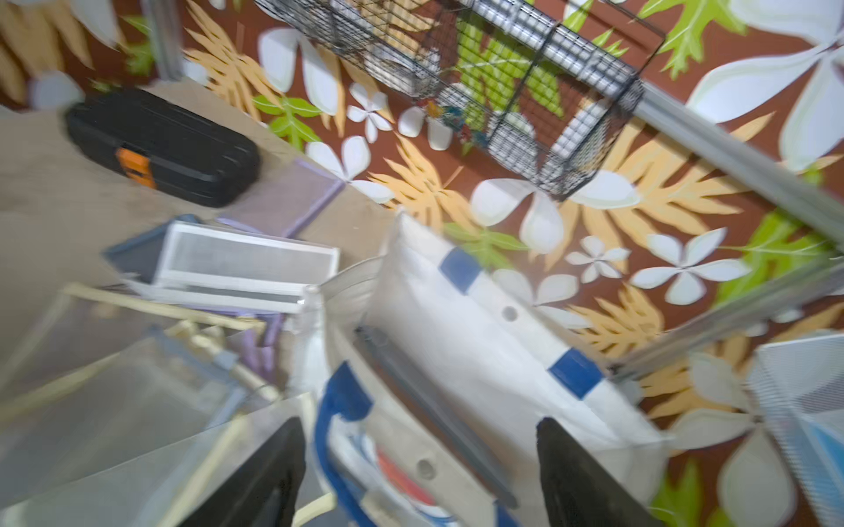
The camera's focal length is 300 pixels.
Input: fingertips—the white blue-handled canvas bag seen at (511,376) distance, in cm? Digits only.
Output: 25.3
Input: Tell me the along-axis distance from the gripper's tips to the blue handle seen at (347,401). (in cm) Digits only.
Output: 8.1
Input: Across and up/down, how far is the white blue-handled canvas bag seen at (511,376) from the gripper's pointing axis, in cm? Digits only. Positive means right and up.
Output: (9.7, -15.7)
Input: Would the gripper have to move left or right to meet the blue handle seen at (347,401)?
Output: left
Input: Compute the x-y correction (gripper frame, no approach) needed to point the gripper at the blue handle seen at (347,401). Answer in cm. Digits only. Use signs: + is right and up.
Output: (-5.2, -8.5)
